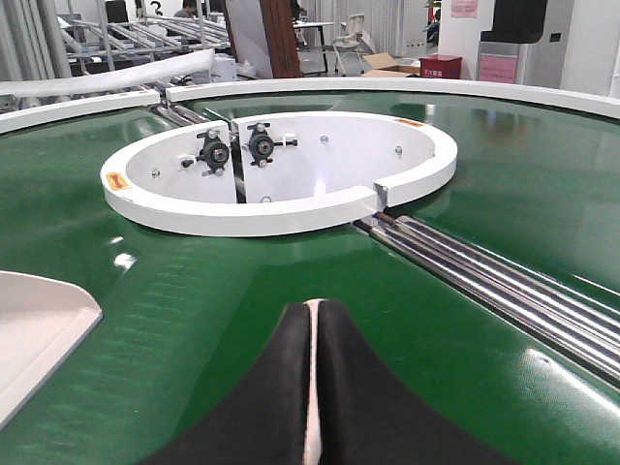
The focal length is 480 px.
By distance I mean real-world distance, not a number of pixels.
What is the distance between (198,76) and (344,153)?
3.628 feet

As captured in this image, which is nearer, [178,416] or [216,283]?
[178,416]

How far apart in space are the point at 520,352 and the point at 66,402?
39.1cm

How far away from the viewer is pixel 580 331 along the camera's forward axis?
45.5 centimetres

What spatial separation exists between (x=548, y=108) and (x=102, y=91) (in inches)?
61.12

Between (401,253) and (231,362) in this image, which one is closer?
(231,362)

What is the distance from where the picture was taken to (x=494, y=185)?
2.635 feet

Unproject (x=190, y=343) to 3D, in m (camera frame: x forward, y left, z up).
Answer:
(0.459, 0.116, -0.120)

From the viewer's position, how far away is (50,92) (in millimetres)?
1842

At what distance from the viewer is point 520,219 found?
0.682m

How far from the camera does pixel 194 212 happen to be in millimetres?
645

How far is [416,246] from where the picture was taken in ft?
2.026

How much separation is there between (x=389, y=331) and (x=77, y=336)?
303 mm

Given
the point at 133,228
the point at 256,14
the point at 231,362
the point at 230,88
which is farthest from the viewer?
the point at 256,14

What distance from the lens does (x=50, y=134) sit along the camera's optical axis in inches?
47.81

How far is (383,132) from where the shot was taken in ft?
3.537

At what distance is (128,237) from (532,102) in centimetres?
116.1

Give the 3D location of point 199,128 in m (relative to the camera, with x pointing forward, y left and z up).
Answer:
(1.060, 0.248, 0.197)

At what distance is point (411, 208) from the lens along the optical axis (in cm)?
73.2

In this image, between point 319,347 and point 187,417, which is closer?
point 319,347

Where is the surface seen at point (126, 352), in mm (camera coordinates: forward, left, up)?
(452, 174, -126)

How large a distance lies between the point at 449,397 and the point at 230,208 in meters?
0.373

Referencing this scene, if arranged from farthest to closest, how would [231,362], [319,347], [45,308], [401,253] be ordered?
[401,253] > [45,308] > [231,362] > [319,347]
